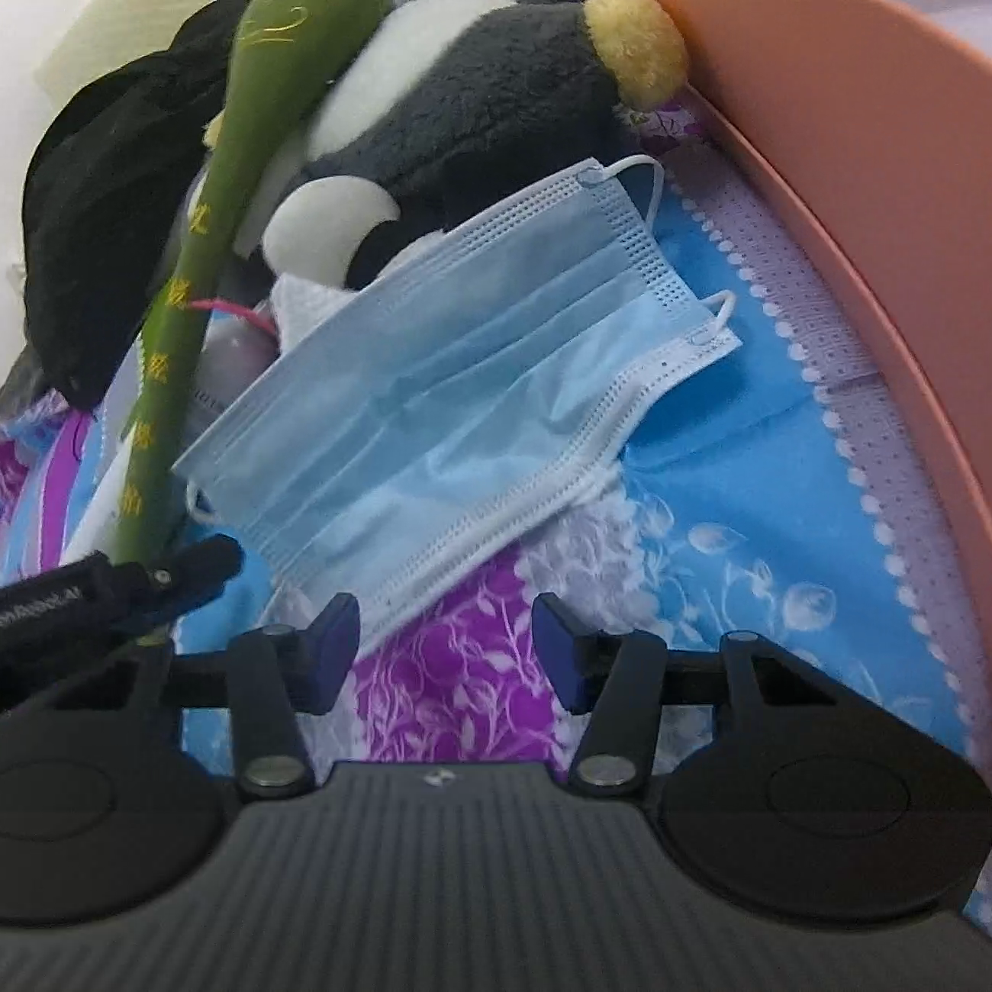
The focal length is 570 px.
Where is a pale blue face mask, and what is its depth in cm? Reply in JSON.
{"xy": [481, 387], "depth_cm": 18.9}
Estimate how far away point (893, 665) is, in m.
0.094
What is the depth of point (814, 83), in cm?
8.4
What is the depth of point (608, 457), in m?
0.177
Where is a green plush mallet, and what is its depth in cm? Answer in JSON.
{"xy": [291, 53], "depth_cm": 20.5}
